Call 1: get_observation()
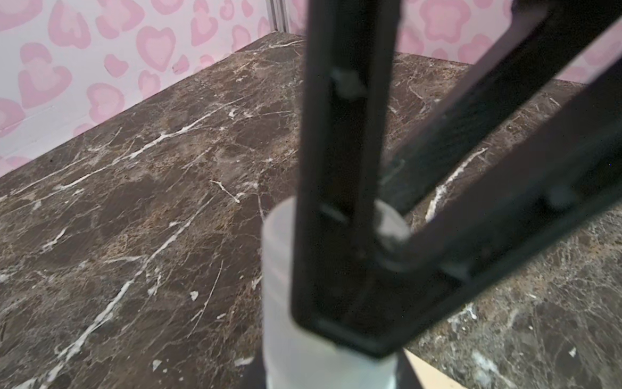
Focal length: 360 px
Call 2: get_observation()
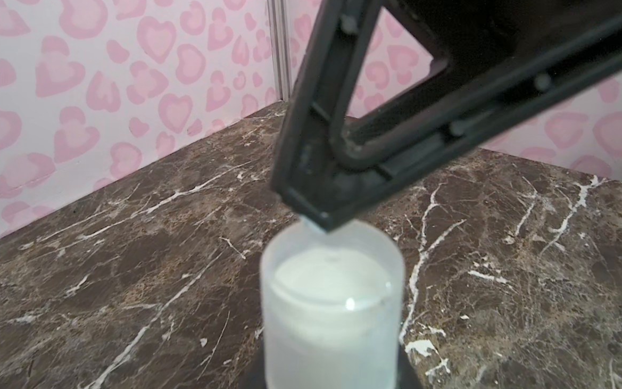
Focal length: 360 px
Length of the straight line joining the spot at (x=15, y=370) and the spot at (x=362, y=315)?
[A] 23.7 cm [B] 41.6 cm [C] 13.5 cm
B
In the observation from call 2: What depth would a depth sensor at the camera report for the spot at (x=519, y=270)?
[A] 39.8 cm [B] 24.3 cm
A
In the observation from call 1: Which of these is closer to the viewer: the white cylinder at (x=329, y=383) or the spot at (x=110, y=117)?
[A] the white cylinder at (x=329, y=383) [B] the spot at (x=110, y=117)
A
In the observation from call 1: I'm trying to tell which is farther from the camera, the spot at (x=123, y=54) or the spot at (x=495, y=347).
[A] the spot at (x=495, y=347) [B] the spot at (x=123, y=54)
B
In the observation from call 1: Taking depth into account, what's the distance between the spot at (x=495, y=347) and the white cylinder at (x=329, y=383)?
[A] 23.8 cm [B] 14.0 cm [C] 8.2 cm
A
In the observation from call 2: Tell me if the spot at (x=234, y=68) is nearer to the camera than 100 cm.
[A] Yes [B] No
A
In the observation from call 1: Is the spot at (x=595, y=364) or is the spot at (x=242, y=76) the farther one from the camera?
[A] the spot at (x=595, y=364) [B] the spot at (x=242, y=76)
B
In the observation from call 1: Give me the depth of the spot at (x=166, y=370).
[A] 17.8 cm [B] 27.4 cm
B
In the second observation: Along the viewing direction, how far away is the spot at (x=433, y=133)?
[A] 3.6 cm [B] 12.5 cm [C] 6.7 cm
C
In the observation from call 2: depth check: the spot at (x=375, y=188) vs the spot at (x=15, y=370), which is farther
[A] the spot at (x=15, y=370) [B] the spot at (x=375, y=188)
A
